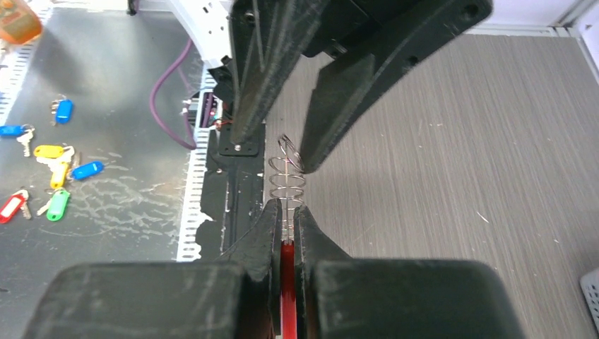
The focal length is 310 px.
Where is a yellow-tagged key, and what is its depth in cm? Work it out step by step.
Pixel: (46, 151)
Edges: (34, 152), (63, 152)
Apparent size = 63 - 34 = 29 px
Real size ≈ 5.0 cm
Distance from the camera = focal length · real size / apparent size = 310 · 5.0 / 29 = 53.4 cm
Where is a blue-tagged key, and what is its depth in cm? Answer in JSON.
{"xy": [90, 169], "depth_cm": 50.6}
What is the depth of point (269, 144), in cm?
55.1
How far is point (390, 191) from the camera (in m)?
0.527
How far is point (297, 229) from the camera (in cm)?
10.6
